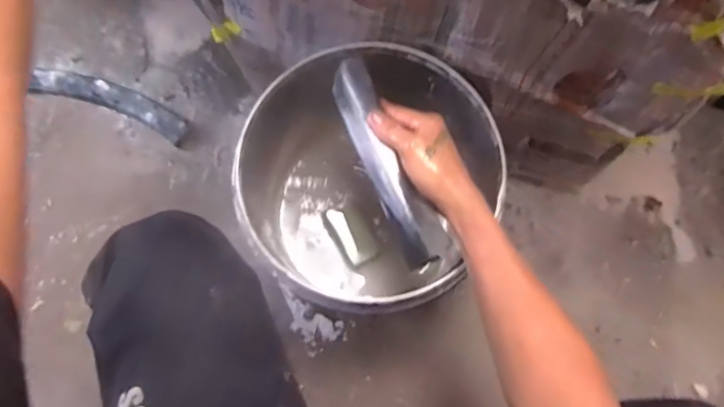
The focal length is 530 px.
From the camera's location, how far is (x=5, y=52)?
290mm

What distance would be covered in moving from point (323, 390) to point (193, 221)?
37.7cm

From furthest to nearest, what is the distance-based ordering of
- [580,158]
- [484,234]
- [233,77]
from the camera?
[233,77], [580,158], [484,234]

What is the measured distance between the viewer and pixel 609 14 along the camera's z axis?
1.627 feet

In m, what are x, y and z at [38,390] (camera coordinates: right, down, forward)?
(-0.518, 0.300, 0.849)

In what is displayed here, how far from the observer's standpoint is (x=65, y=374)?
0.87 metres

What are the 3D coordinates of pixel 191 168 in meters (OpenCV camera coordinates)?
(-0.305, -0.062, 0.951)

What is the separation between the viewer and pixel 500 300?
1.562ft

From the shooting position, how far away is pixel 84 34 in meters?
0.98

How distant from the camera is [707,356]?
34.90 inches

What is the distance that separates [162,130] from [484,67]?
58.5 cm

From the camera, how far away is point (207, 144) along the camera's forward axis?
958 mm

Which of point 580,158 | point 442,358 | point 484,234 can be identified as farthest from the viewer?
point 442,358

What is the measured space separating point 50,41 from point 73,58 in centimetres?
4.3

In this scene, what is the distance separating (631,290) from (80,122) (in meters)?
1.02

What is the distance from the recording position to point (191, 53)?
3.310 ft

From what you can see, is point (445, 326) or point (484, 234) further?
point (445, 326)

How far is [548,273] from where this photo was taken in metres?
0.93

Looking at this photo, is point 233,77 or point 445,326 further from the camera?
point 233,77

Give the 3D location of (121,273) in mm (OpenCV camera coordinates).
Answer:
(-305, 89, 674)

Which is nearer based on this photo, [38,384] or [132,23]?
[38,384]

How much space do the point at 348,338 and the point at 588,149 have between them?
1.583 ft

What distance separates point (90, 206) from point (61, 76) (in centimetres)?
24.3
